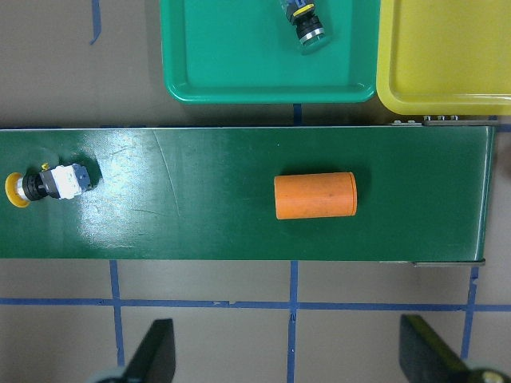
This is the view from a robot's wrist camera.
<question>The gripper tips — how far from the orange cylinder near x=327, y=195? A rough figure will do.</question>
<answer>9 in.</answer>
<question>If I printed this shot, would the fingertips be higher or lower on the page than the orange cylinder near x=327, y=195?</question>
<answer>Lower.</answer>
